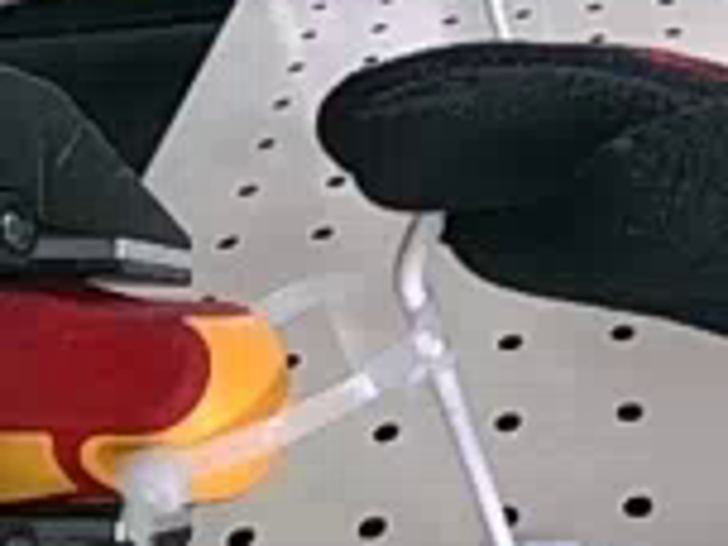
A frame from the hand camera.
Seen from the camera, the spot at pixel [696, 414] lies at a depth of 23.2 centimetres.
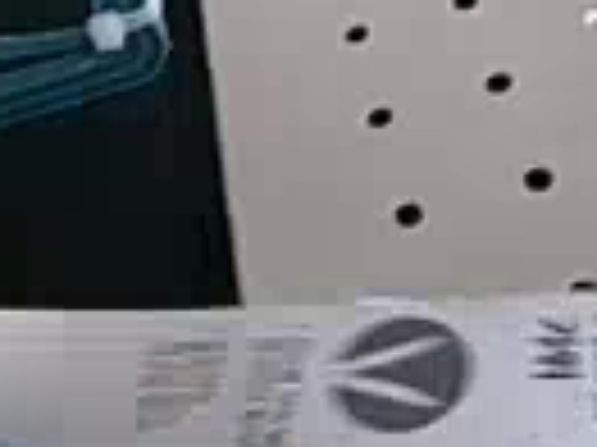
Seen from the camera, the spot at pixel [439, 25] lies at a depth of 24.9 centimetres.
